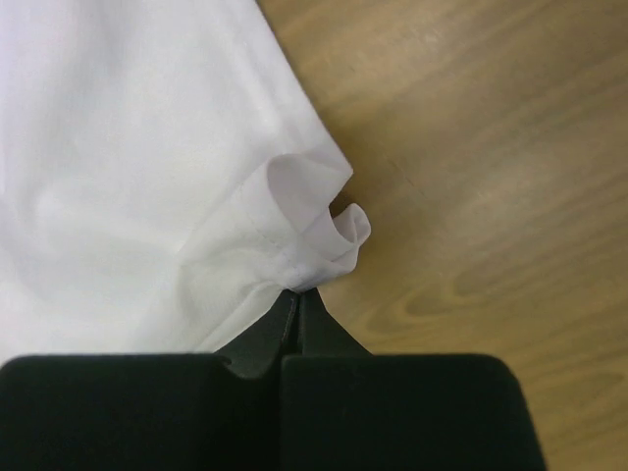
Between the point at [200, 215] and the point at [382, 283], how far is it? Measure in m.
0.089
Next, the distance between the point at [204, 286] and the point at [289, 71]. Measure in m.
0.106
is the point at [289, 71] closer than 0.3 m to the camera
yes
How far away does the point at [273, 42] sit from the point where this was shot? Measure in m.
0.150
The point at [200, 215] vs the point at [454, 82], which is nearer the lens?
point at [454, 82]
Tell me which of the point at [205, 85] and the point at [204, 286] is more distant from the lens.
point at [204, 286]
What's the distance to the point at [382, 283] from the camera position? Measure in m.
0.177
